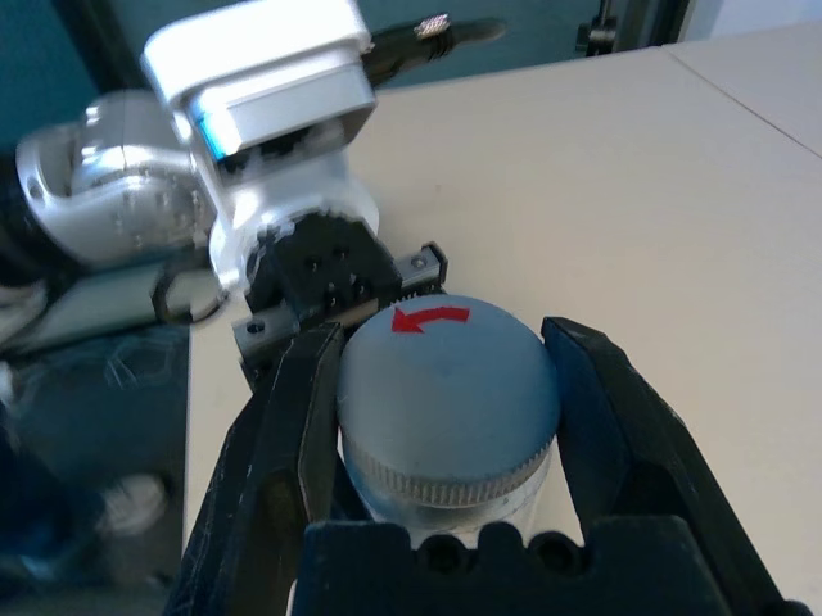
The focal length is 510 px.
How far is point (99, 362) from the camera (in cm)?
111.7
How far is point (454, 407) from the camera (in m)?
0.11
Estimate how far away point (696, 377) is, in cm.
33.3
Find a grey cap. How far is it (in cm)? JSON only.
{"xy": [450, 398], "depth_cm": 10.8}
